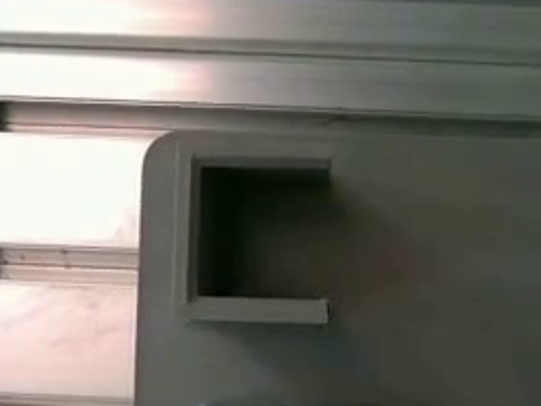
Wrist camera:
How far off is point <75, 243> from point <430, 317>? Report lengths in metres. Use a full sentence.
Between point <430, 317> and point <75, 243>, the distance is 0.096 meters.

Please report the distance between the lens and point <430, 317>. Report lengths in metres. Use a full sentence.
The range from the camera to point <430, 317> is 0.211 meters.

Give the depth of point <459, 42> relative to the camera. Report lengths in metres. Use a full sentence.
Point <459, 42> appears at a camera distance of 0.226 meters.

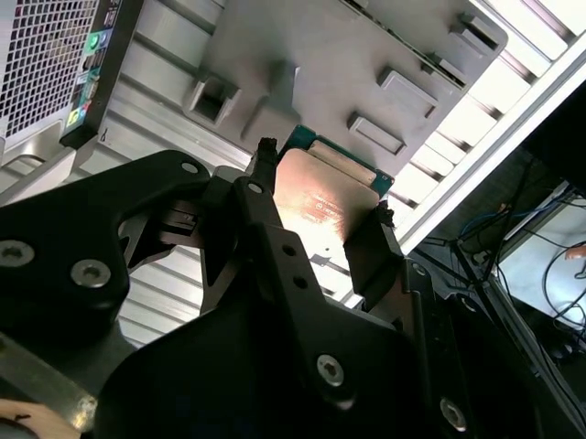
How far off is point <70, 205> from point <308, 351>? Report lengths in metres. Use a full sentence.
Between point <308, 351> and point <70, 205>, the distance is 0.056 meters.

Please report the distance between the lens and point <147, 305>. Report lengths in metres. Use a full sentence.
The range from the camera to point <147, 305> is 0.497 meters.

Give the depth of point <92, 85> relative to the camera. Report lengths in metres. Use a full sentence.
Point <92, 85> appears at a camera distance of 0.307 meters.

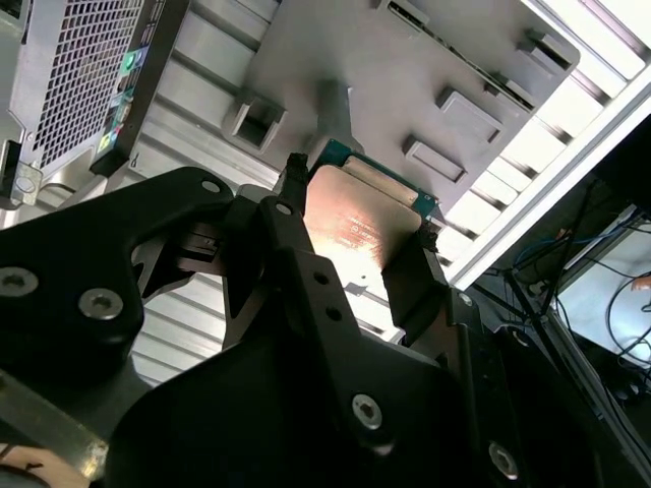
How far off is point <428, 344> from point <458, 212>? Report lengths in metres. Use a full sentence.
Between point <458, 212> and point <428, 344>, the distance is 0.305 meters.

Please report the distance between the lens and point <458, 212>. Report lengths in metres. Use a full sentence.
The range from the camera to point <458, 212> is 0.394 meters.

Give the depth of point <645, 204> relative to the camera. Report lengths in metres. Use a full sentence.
Point <645, 204> appears at a camera distance of 1.022 meters.

